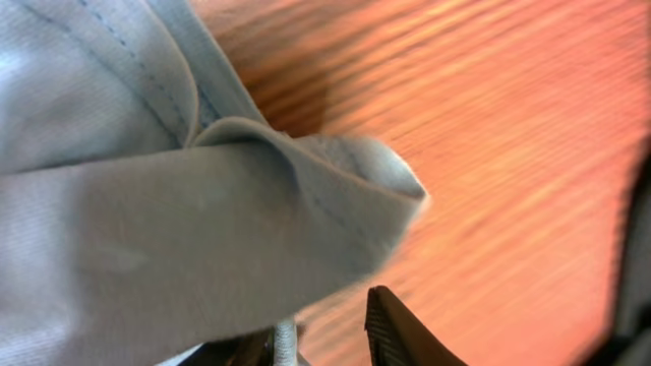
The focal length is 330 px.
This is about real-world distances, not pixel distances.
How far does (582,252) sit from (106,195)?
19.9 cm

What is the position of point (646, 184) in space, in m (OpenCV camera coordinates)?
(0.146, 0.001, 0.147)

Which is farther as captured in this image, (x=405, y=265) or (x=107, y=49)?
(x=405, y=265)

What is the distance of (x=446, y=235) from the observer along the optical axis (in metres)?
0.126

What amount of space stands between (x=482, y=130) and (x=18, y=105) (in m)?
0.129

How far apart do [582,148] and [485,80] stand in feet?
0.204

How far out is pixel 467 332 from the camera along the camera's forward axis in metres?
0.153

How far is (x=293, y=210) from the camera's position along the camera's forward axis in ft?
0.312

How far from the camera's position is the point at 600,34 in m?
0.116

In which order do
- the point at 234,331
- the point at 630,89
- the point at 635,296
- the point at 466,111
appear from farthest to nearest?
1. the point at 635,296
2. the point at 630,89
3. the point at 466,111
4. the point at 234,331

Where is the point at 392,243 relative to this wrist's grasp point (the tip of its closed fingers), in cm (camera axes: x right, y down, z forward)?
(2.4, -1.3, 1.9)

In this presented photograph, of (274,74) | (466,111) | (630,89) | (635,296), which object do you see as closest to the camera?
(274,74)

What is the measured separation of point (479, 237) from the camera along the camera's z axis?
0.133m

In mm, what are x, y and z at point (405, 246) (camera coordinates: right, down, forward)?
(30, 24, 122)

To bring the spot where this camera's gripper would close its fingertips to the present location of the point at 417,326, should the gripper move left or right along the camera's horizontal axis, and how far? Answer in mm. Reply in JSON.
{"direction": "right", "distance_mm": 20}

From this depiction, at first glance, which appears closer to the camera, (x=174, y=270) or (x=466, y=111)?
(x=174, y=270)

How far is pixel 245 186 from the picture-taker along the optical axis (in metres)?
0.089

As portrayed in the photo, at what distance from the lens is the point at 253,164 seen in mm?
89

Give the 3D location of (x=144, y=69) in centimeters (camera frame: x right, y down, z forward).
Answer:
(-4.1, -2.6, 7.5)

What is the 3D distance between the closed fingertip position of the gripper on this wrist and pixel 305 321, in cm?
3.0

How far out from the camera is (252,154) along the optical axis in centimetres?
8.8

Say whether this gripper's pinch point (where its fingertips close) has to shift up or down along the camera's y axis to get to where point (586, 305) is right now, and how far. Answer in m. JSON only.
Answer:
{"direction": "down", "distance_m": 0.033}

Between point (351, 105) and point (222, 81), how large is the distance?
0.119ft

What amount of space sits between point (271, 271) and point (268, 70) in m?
0.056

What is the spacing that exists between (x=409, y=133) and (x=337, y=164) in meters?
0.027

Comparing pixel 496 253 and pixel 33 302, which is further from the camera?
pixel 496 253

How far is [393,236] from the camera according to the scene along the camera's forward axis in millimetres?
113
